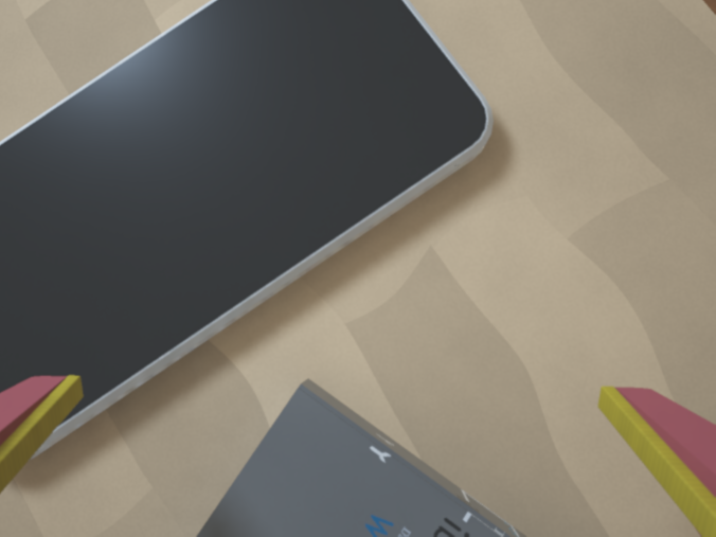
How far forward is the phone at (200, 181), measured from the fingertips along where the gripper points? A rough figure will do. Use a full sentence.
In the pointing direction, the distance still to close between the jaws and the phone at (200, 181) is 5 cm.

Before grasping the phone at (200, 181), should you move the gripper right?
no

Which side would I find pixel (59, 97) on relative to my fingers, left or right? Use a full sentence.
Relative to the end effector, pixel (59, 97) falls on the left.

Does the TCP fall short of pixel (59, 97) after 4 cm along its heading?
yes

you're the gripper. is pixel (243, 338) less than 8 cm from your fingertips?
yes

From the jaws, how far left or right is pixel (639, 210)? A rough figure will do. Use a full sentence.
The TCP must translate sideways to align with pixel (639, 210), by 8 cm to the right.

